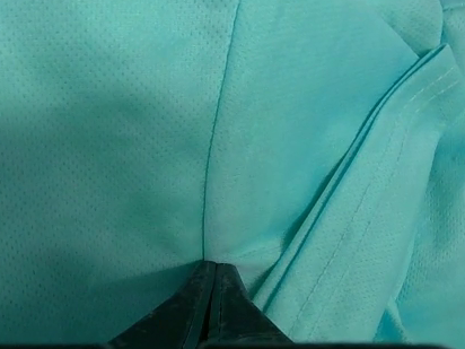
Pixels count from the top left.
The axial distance from the jaws to the cloth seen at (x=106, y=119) is 21 millimetres.
The horizontal offset in the image from the tool tip to the cloth is 30 millimetres to the left.
